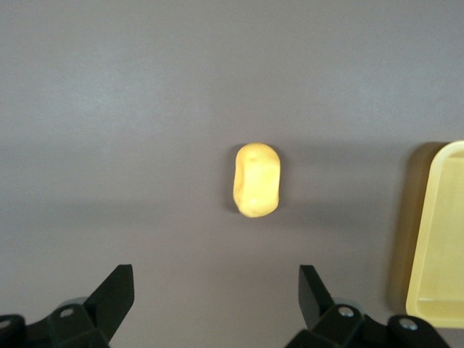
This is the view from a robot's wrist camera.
- Is moving up or moving down in the wrist cam view what aims the gripper at the yellow potato? Tell me briefly.
- Shift up.
- Is the yellow potato located at the right of the gripper, in this picture? (Y/N)
- Y
- Along the approach vector, what's the offset from the TCP to the yellow potato? Tell me briefly.
- 161 millimetres ahead.
